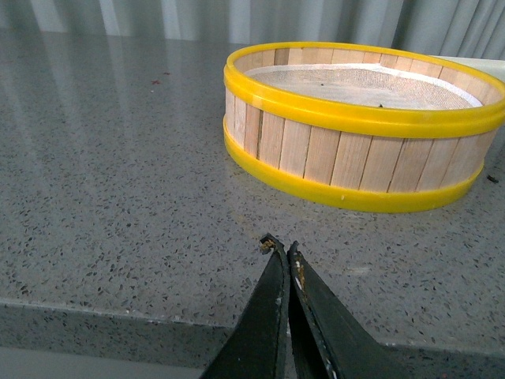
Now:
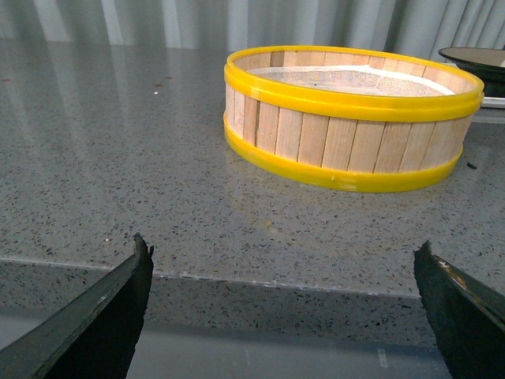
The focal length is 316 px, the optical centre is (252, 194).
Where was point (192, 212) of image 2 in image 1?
[187, 237]
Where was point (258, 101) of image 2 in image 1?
[261, 110]
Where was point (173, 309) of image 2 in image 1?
[165, 353]
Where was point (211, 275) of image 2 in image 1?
[206, 320]
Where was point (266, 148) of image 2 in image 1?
[269, 161]
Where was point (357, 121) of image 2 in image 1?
[371, 138]
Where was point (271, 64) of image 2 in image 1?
[275, 62]
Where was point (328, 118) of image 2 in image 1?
[339, 132]
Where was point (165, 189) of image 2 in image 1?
[158, 209]
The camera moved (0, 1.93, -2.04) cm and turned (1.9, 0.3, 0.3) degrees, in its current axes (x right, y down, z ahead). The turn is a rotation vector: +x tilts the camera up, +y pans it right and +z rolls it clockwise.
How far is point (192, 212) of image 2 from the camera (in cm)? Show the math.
Match in image 1: (187, 237)
Lens distortion: small
Without the rotation = (187, 237) rotated by (-1.9, -0.3, -0.3) degrees = (185, 248)
Parallax in y = 248 - 212 = 36 px
Pixels from centre = 248 - 194 = 54 px
Depth = (focal length × move down - pixels from centre × move ahead) / parallax = (316 × 1.93 - 54 × (-2.04)) / 36 = (609.88 - (-110.16)) / 36 = 720.04 / 36 = 20.0 cm
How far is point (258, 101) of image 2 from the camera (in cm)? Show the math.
Match in image 1: (261, 110)
Lens distortion: small
Without the rotation = (261, 110) rotated by (-1.9, -0.3, -0.3) degrees = (259, 121)
Parallax in y = 121 - 101 = 20 px
Pixels from centre = 121 - 194 = -73 px
Depth = (focal length × move down - pixels from centre × move ahead) / parallax = (316 × 1.93 - (-73) × (-2.04)) / 20 = (609.88 - 148.92) / 20 = 460.96 / 20 = 23.0 cm
